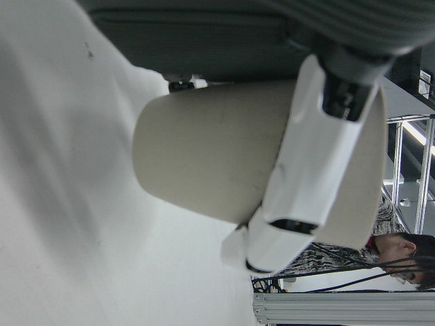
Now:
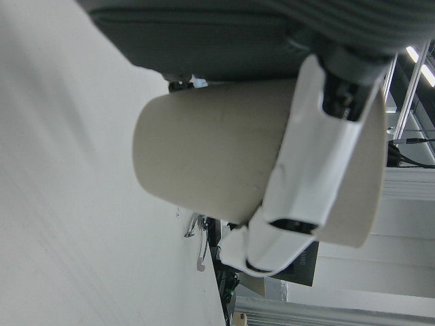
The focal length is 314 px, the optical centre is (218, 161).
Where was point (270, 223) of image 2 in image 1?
on the gripper
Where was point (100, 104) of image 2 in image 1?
[206, 284]
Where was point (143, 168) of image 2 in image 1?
moved
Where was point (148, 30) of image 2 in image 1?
on the gripper
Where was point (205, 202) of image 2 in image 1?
moved
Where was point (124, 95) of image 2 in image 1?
[216, 261]
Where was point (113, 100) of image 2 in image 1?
[212, 273]
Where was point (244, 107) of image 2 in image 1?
moved
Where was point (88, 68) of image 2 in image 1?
[199, 253]
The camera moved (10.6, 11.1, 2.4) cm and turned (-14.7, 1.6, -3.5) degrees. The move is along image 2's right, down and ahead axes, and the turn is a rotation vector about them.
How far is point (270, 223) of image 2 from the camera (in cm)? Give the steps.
In image 1: it moves with the camera, so can't triangulate
Estimated depth ≈ 9.1 cm
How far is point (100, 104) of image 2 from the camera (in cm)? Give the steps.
In image 1: (206, 284)
Lens distortion: small
With the camera's turn undone = (206, 284) rotated by (14.7, -1.6, 3.5) degrees = (194, 197)
Shift in x = 194 - 100 = 94 px
Pixels from centre = 194 - 218 = -24 px
Depth = (focal length × move right - pixels from centre × move ahead) / shift = (314 × 10.6 - (-24) × 2.4) / 94 = (3328.4 - (-57.6)) / 94 = 3386 / 94 = 36.0 cm
